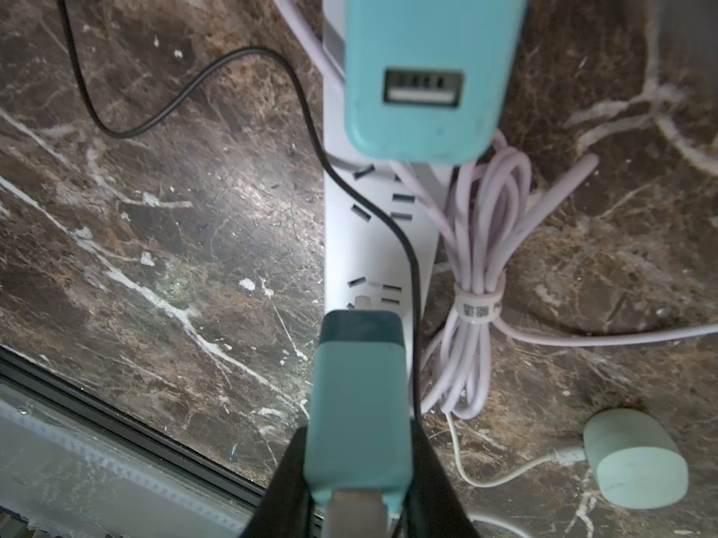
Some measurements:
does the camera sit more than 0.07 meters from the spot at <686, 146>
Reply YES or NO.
YES

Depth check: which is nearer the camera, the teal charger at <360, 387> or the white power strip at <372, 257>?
teal charger

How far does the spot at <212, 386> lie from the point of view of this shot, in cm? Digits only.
23.5

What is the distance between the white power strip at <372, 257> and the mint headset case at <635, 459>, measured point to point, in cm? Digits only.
17.5

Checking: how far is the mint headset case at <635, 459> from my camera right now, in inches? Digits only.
6.2

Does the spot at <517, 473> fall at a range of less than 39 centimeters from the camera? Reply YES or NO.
YES

